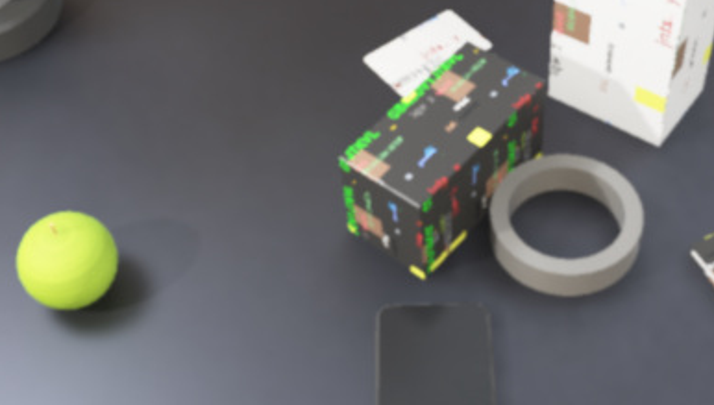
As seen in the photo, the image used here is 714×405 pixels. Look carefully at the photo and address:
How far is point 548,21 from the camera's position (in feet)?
2.933

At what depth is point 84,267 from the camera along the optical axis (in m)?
0.724

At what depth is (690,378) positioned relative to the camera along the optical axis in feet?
2.277

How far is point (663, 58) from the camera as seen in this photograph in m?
0.743

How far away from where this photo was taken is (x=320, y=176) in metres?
0.815

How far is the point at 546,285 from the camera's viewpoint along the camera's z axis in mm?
733

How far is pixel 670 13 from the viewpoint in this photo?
2.337 ft

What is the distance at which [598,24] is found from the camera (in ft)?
2.493
